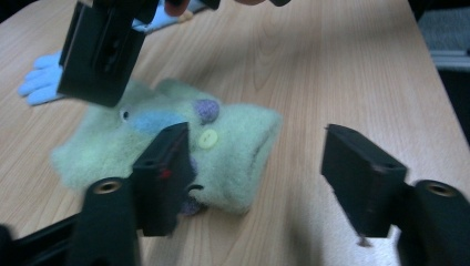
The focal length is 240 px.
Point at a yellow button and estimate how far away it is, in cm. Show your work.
Position in the image: (208, 137)
Edges: (200, 147), (216, 131)
Span in pixels = √((216 - 200)² + (147 - 131)²) = 23 px
Actual span ≈ 1.2 cm
Distance from the camera = focal length · actual span / span in pixels = 240 · 1.2 / 23 = 12.5 cm
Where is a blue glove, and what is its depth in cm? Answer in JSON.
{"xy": [40, 83], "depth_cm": 24.7}
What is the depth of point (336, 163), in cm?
8.9
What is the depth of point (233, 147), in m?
0.12
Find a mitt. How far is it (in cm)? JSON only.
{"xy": [227, 163], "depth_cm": 11.9}
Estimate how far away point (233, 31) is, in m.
0.26
